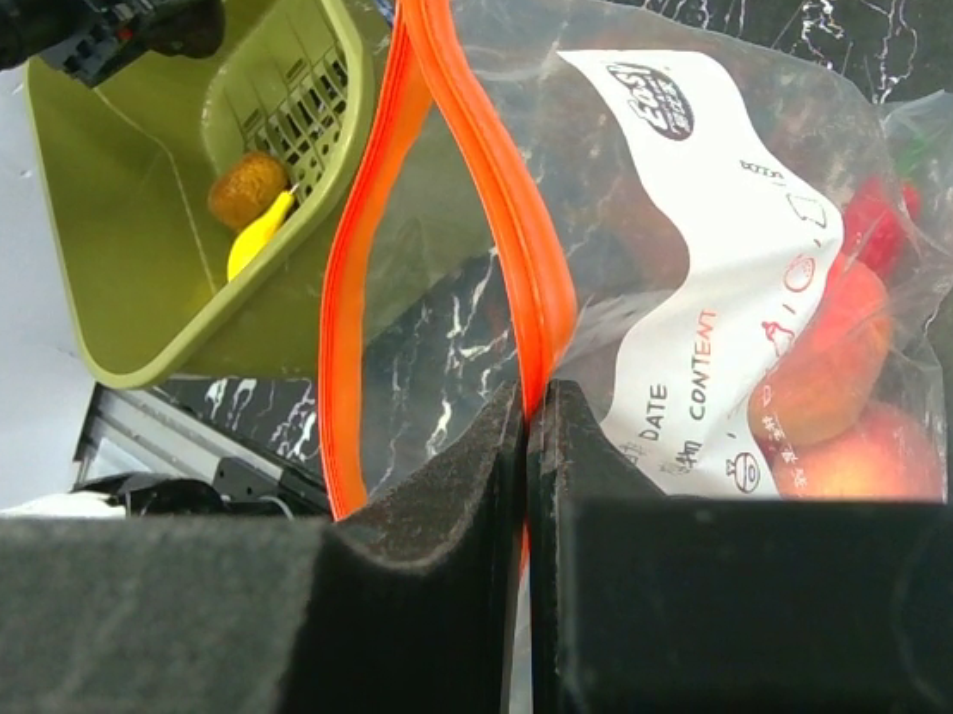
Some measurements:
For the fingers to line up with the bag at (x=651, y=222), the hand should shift 0.025 m right.
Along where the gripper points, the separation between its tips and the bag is 0.032 m.
